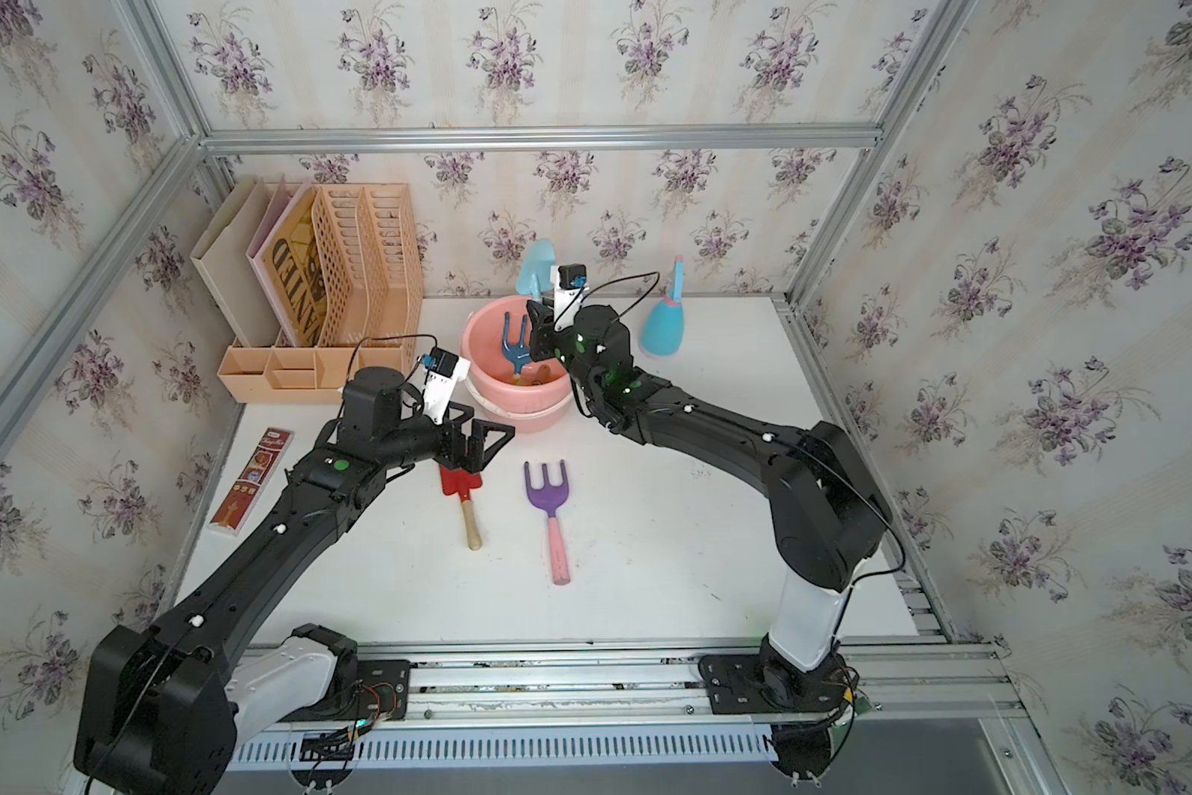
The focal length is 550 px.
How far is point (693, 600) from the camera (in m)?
0.838
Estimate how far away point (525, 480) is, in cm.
94.1
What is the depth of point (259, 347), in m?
1.015
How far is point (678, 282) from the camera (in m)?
1.003
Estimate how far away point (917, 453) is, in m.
0.942
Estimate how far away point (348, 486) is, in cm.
55.8
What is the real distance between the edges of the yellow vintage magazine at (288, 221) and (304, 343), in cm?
22.6
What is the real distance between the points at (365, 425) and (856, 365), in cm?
97.7
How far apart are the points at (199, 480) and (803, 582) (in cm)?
96.1
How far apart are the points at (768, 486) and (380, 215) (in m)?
0.886
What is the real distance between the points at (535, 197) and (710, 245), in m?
0.404
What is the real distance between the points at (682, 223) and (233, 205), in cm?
85.5
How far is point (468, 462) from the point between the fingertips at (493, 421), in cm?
9.9
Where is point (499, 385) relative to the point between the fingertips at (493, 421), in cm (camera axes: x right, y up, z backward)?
0.4, 4.5, -8.8
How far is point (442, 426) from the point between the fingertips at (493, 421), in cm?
10.4
